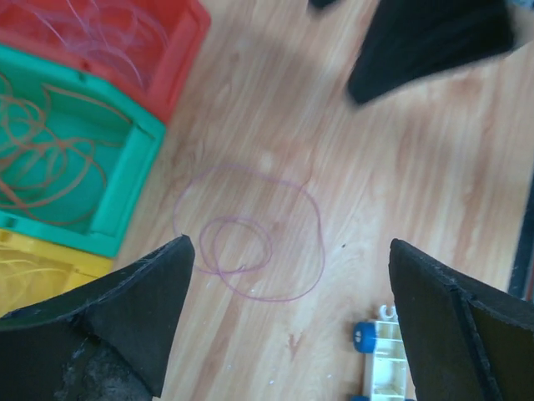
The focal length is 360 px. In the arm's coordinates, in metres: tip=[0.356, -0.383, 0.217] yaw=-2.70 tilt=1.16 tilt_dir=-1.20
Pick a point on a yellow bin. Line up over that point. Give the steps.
Yellow bin: pixel (2, 271)
Going straight down, the gripper lands at: (253, 275)
Gap right in the image ≈ -0.201 m
Gap up in the image ≈ -0.004 m
Image right, in the arm's axes = (cos(yaw), sin(yaw)) = (cos(-2.70), sin(-2.70)) = (-0.904, -0.427)
Image up, in the arm's axes = (-sin(yaw), cos(yaw)) = (0.427, -0.904)
Move = gap right * image right + gap up * image up = -0.201 * (-0.904, -0.427) + (-0.004) * (0.427, -0.904) = (0.180, 0.089) m
Target = tip + move = (0.356, -0.383) + (0.180, 0.089) = (0.536, -0.294) m
Distance to move = sqrt(0.180^2 + 0.089^2) = 0.201 m
Lined up already (within 0.02 m)? 0.201 >= 0.02, so no
